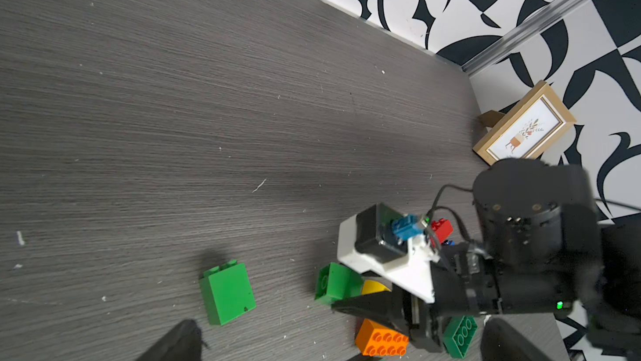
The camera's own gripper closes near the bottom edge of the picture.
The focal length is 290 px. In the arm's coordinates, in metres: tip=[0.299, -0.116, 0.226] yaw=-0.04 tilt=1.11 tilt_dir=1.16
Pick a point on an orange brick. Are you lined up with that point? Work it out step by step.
Orange brick: at (379, 341)
Going straight down, the gripper lands at: (185, 344)
Gap right in the picture ~ 0.192 m
Gap up in the picture ~ 0.004 m
Picture right, in the arm's axes = (cos(yaw), sin(yaw)) = (cos(-0.04), sin(-0.04)) = (0.999, -0.040)
Picture up, in the arm's axes = (-sin(yaw), cos(yaw)) = (0.040, 0.999)
Move = gap right * picture right + gap up * picture up = 0.192 * (0.999, -0.040) + 0.004 * (0.040, 0.999) = (0.192, -0.004) m
Target = tip + move = (0.299, -0.116) + (0.192, -0.004) = (0.491, -0.120) m
Distance to move = sqrt(0.192**2 + (-0.004)**2) = 0.192 m
Lined up (within 0.02 m)? 0.192 >= 0.02, so no
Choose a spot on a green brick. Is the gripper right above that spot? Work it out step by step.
Green brick: at (224, 282)
Going straight down, the gripper lands at: (185, 344)
Gap right in the picture ~ 0.014 m
Gap up in the picture ~ 0.043 m
Picture right, in the arm's axes = (cos(yaw), sin(yaw)) = (cos(-0.04), sin(-0.04)) = (0.999, -0.040)
Picture up, in the arm's axes = (-sin(yaw), cos(yaw)) = (0.040, 0.999)
Move = gap right * picture right + gap up * picture up = 0.014 * (0.999, -0.040) + 0.043 * (0.040, 0.999) = (0.016, 0.042) m
Target = tip + move = (0.299, -0.116) + (0.016, 0.042) = (0.315, -0.074) m
Distance to move = sqrt(0.016**2 + 0.042**2) = 0.045 m
Lined up (within 0.02 m)? 0.045 >= 0.02, so no
